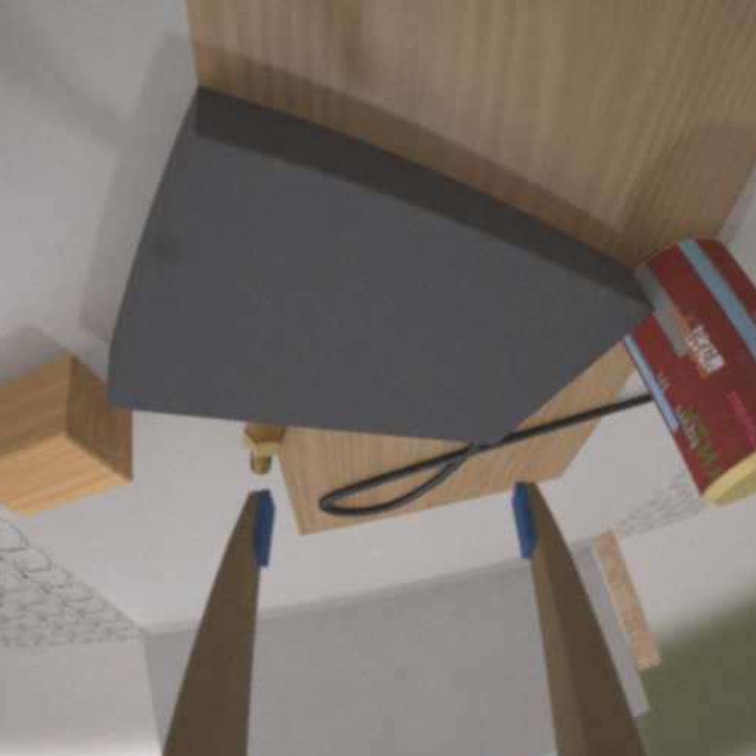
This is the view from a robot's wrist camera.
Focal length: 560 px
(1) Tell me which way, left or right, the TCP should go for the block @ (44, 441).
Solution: left
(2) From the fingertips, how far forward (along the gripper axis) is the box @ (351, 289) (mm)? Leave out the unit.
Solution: 62
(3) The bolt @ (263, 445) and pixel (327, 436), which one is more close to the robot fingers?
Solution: bolt @ (263, 445)
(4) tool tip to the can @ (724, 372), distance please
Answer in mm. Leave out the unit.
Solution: 149
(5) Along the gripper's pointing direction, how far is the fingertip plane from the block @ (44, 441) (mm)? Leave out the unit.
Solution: 37
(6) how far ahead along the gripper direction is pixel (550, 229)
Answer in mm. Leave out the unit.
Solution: 104
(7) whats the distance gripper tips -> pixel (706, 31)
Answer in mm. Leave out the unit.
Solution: 184
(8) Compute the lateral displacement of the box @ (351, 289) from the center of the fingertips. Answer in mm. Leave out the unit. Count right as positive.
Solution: -11
